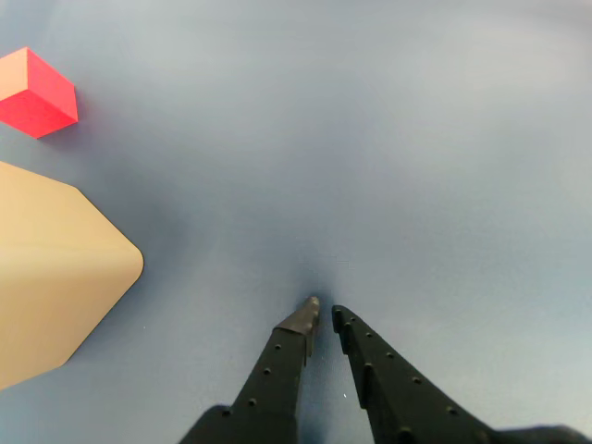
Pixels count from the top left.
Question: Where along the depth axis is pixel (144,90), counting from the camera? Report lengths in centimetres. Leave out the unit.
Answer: 15.3

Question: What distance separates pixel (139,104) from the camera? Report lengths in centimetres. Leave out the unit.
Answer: 15.2

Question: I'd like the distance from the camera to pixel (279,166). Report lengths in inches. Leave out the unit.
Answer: 5.5

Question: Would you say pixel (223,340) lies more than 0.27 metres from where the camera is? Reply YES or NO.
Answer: NO.

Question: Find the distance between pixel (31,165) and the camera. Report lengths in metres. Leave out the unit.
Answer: 0.154

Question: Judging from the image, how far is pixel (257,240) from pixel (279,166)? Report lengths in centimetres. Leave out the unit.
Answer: 4.7

